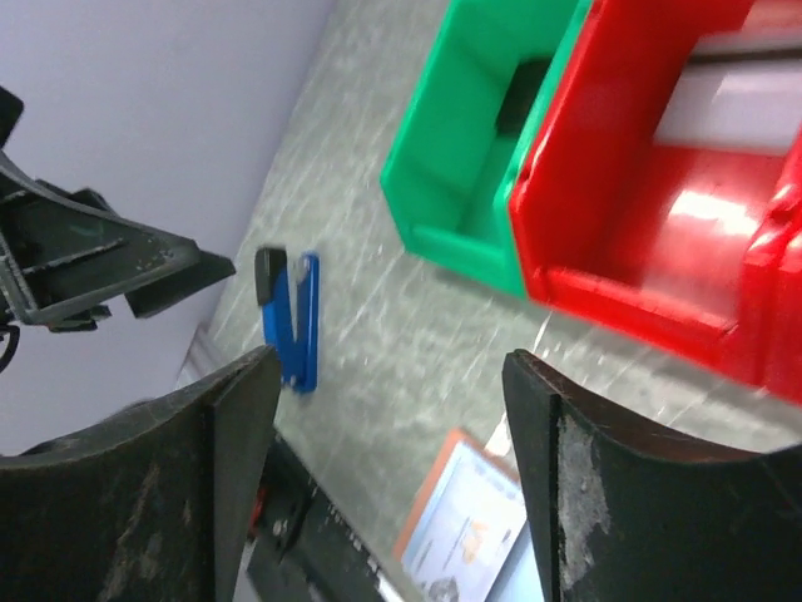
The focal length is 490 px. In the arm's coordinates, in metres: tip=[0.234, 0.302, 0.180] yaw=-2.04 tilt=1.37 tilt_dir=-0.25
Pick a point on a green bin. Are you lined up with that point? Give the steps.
Green bin: pixel (453, 166)
Spot straight below the gripper: (634, 415)
Offset right in the image ≈ -0.086 m
Offset up in the image ≈ 0.183 m
Image right, in the arm's axes = (cos(yaw), sin(yaw)) = (cos(-2.04), sin(-2.04)) = (-0.452, -0.892)
Image up, in the arm's axes = (-sin(yaw), cos(yaw)) = (0.892, -0.452)
Move = offset right × image right + offset up × image up = -0.086 × (-0.452, -0.892) + 0.183 × (0.892, -0.452) = (0.202, -0.006) m
Target = tip + move = (0.234, 0.302) + (0.202, -0.006) = (0.436, 0.296) m
Distance to move = √(0.202² + (-0.006)²) = 0.202 m
Lined up (within 0.02 m)? 0.202 ≥ 0.02, so no
